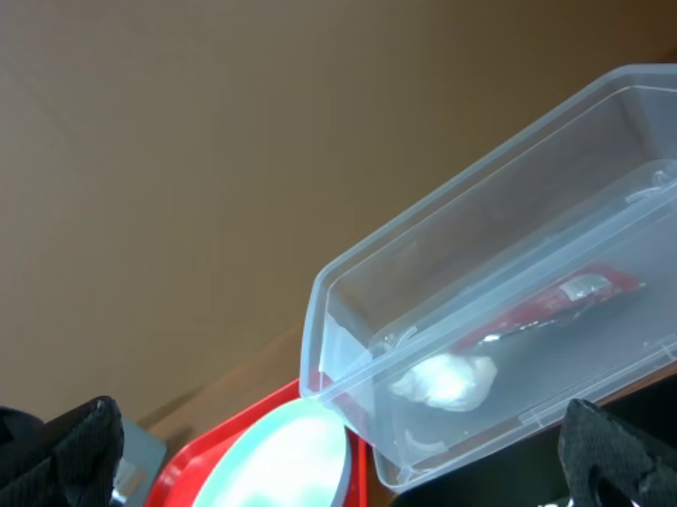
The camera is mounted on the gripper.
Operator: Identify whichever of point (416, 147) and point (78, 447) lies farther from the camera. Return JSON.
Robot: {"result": "point (416, 147)"}
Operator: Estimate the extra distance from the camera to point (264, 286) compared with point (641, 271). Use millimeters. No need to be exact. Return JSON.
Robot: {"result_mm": 391}
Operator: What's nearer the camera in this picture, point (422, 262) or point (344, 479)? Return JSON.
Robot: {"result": "point (344, 479)"}
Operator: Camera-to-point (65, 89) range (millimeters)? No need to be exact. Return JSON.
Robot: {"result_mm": 516}
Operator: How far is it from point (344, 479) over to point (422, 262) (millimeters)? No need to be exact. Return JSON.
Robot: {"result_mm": 199}
